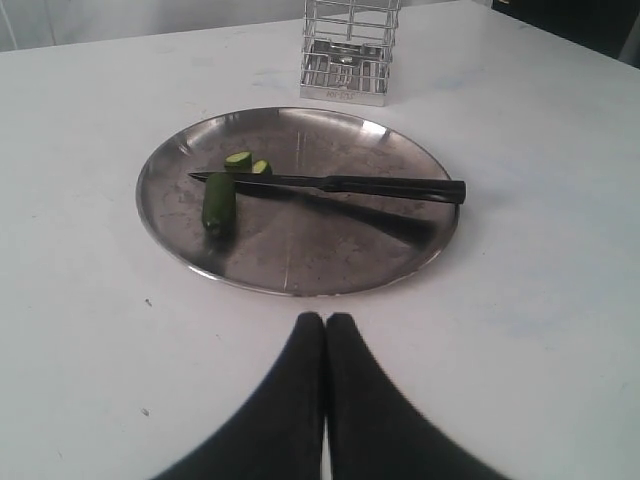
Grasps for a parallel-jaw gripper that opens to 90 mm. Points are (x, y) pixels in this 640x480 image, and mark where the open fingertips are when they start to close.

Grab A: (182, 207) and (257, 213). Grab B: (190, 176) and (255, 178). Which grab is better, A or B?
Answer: A

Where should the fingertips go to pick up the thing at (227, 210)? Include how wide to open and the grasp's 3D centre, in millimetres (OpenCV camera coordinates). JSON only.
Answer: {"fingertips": [[189, 210], [249, 211]], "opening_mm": 45, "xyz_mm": [-77, -5, 383]}

